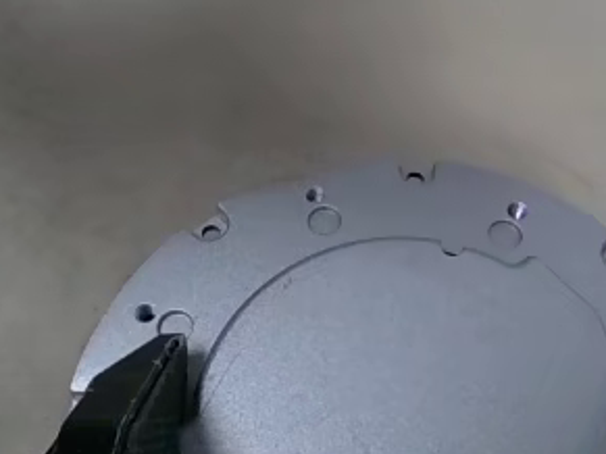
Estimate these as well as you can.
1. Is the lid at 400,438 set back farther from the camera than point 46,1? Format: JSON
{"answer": false}
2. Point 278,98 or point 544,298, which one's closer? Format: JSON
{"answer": "point 544,298"}
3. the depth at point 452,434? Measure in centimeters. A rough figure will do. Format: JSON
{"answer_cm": 10}
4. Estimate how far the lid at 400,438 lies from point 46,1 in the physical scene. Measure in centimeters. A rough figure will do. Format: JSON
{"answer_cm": 13}
